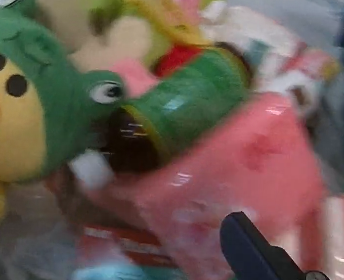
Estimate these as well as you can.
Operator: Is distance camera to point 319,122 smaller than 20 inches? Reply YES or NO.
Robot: YES
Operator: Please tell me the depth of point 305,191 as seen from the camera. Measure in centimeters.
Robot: about 19.1 centimeters
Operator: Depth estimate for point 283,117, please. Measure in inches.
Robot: about 7.1 inches
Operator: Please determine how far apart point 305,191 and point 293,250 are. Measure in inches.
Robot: about 1.5 inches
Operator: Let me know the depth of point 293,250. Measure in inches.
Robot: about 7.4 inches
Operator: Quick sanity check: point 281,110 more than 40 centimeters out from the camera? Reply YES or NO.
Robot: NO
